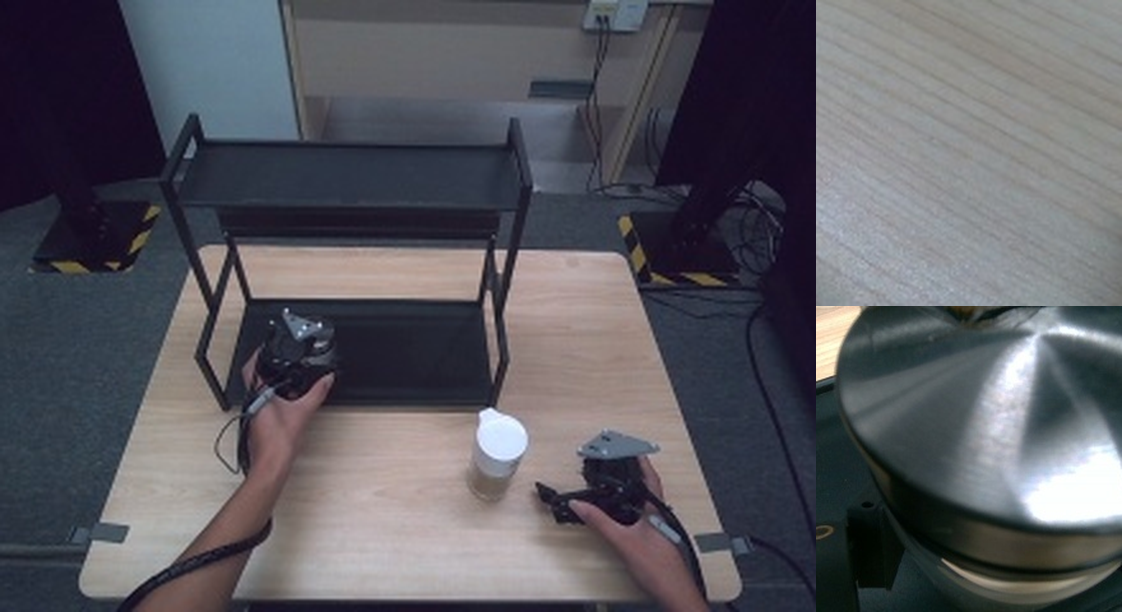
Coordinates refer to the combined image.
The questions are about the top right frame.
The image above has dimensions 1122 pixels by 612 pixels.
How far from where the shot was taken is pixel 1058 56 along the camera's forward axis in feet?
0.368

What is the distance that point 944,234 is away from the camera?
9.0cm

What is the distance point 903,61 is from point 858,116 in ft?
0.053

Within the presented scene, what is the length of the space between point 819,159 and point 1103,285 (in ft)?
0.173

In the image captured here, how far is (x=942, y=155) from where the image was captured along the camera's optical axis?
97mm

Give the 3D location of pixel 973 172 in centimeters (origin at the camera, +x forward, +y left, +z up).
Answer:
(9.6, 0.0, -0.3)

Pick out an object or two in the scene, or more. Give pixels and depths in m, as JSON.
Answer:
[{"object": "worktop", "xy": [983, 114], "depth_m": 0.103}]

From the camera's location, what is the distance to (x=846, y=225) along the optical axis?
0.087 m

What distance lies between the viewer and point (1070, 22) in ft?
0.385

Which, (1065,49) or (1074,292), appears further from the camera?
(1065,49)

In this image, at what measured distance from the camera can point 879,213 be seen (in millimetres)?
90

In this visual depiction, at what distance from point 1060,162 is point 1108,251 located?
18mm

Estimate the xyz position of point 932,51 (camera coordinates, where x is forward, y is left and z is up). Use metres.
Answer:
(0.108, 0.008, 0.021)

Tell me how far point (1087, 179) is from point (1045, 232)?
0.044 ft

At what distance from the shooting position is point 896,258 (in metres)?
0.086

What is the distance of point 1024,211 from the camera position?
94 millimetres

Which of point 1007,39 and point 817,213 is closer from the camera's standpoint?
point 817,213

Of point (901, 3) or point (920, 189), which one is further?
point (901, 3)
